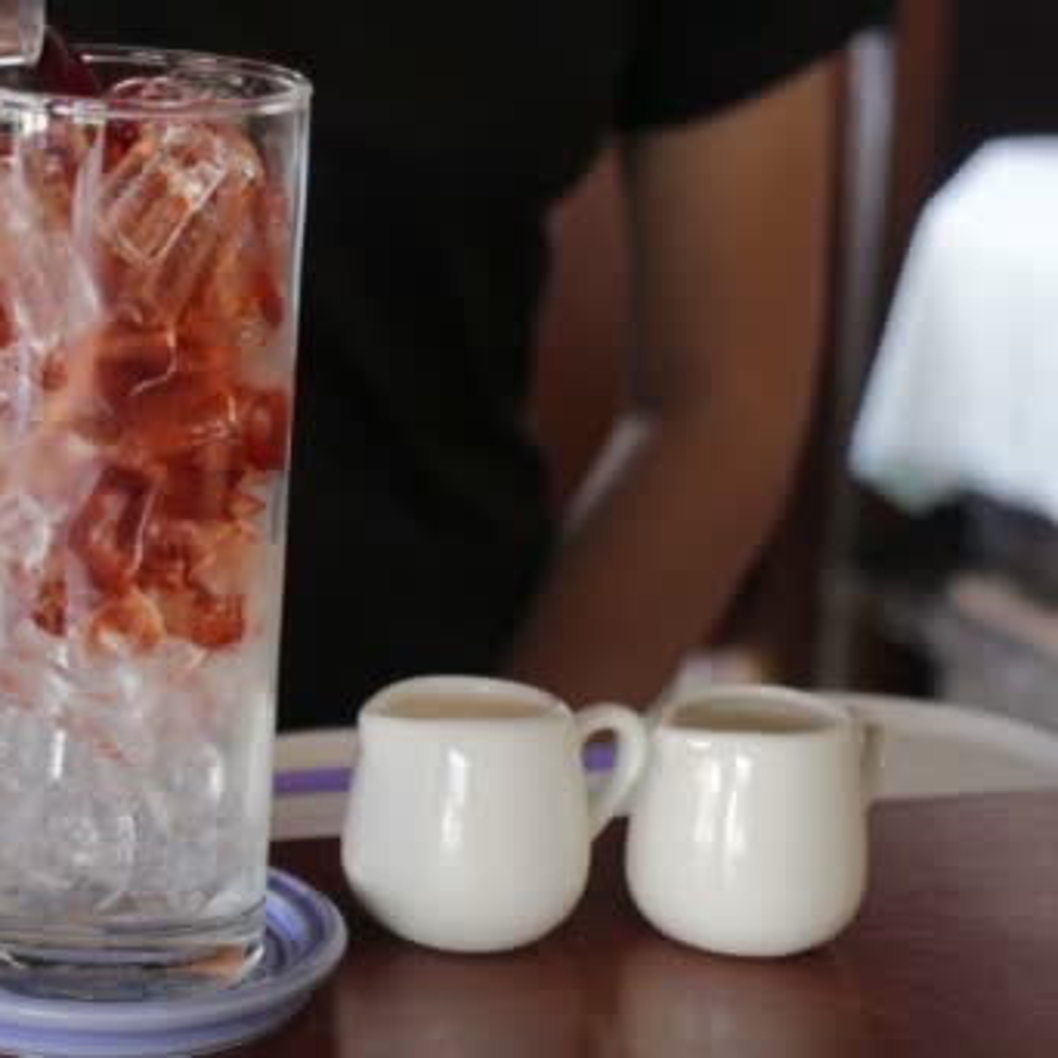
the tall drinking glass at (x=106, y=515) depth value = 29.7 inches
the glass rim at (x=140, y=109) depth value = 29.3 inches
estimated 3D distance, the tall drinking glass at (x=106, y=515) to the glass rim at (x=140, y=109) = 2.7 inches
